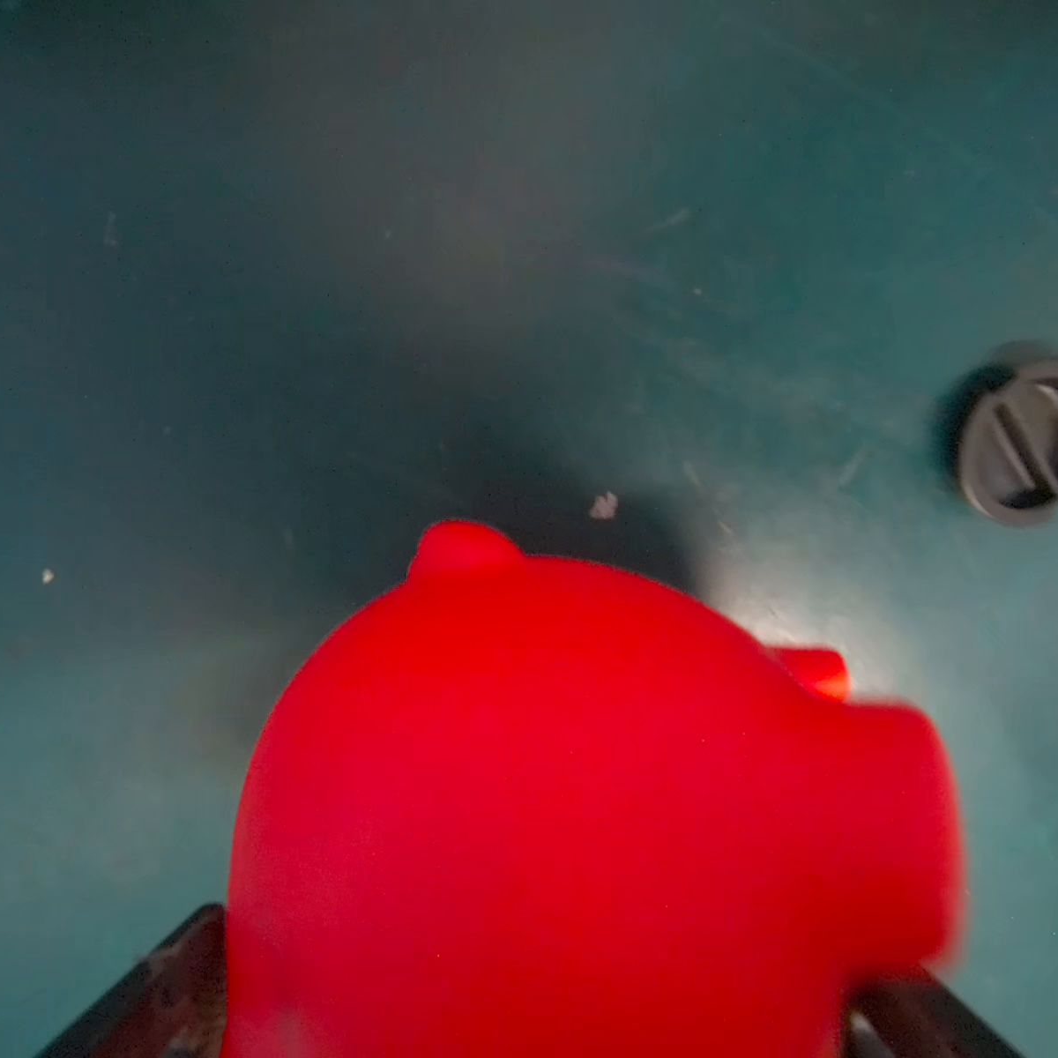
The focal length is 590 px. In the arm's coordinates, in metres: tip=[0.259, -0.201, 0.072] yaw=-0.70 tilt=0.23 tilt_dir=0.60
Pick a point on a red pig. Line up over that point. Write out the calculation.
Red pig: at (577, 789)
Going straight down, the gripper lands at: (504, 694)
Offset right in the image ≈ 0.007 m
Offset up in the image ≈ 0.026 m (as if seen from straight overhead; perspective puts the point's pixel below the landing spot)
Image right, in the arm's axes = (cos(yaw), sin(yaw)) = (cos(-0.70), sin(-0.70)) = (0.765, -0.644)
Image up, in the arm's axes = (-sin(yaw), cos(yaw)) = (0.644, 0.765)
Move = offset right × image right + offset up × image up = 0.007 × (0.765, -0.644) + 0.026 × (0.644, 0.765) = (0.022, 0.015) m
Goal = tip + move = (0.259, -0.201) + (0.022, 0.015) = (0.281, -0.186) m
Distance to move = √(0.022² + 0.015²) = 0.027 m
Lined up already (within 0.02 m)? 0.027 ≥ 0.02, so no
